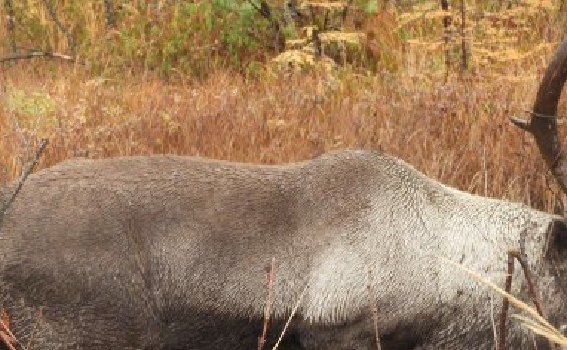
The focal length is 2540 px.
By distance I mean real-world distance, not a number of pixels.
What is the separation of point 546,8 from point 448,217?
1395 centimetres

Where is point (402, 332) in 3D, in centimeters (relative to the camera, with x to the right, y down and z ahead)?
(46, 60, 970)

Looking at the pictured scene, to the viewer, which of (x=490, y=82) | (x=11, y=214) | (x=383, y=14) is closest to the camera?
(x=11, y=214)

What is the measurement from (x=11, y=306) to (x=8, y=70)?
16.0m

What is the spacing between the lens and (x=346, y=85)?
68.9 ft

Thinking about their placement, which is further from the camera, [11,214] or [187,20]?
[187,20]

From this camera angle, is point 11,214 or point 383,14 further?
point 383,14

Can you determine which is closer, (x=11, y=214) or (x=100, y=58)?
(x=11, y=214)

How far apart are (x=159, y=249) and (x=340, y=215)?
0.84 metres

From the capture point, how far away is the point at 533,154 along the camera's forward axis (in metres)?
15.9

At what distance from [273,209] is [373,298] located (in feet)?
1.92

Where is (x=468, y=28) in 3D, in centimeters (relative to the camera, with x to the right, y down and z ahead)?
(152, -120, 2085)

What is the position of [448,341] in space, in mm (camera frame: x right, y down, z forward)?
(642, 648, 9858)

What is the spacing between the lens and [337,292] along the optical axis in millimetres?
9446

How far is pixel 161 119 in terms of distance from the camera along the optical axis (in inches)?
689

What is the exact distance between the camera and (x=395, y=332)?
9668mm

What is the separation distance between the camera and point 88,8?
29003mm

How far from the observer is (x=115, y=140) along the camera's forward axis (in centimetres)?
1634

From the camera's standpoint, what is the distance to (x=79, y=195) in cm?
918

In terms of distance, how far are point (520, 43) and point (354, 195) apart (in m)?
14.0

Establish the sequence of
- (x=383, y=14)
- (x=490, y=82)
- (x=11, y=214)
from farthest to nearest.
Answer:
(x=383, y=14) → (x=490, y=82) → (x=11, y=214)

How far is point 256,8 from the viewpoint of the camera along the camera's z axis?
24.2 metres

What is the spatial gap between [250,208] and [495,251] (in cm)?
108
